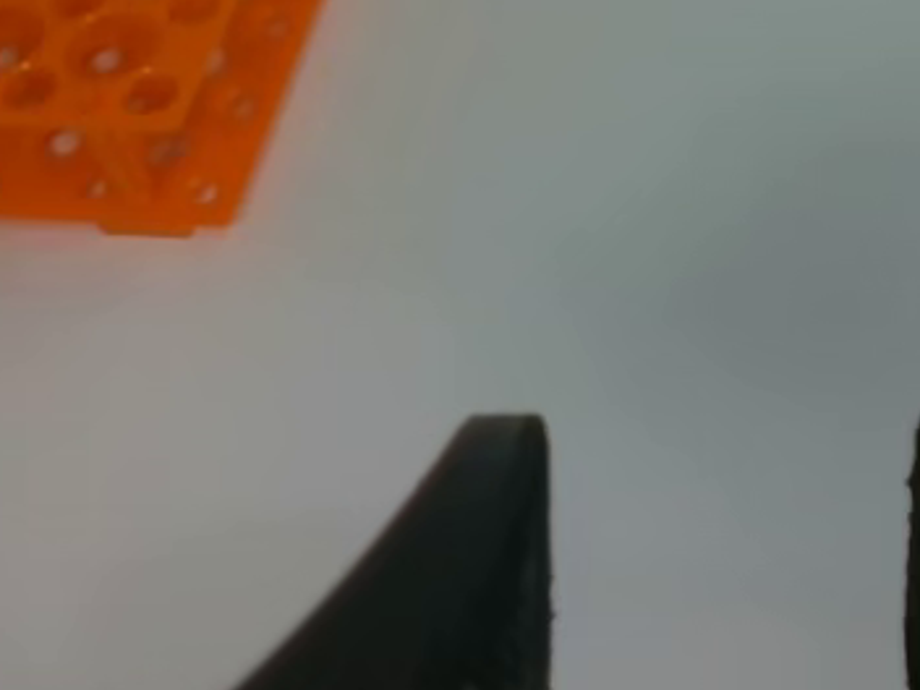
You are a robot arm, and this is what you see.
Query: Relative to my gripper, is the test tube rack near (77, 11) on the left or the right?
Result: left
Query: With 6.2 in more along my pointing direction, would I still be short of the test tube rack?
Result: Yes
